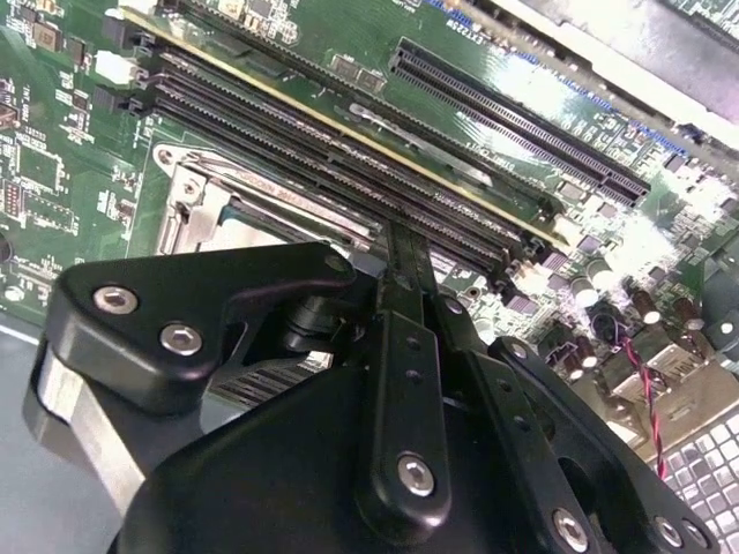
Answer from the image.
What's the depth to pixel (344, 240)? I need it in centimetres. 17.5
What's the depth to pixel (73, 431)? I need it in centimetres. 7.6
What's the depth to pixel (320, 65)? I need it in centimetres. 14.4
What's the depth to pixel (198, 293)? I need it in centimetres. 8.2
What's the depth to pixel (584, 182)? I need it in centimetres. 14.4
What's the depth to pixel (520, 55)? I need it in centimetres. 13.5
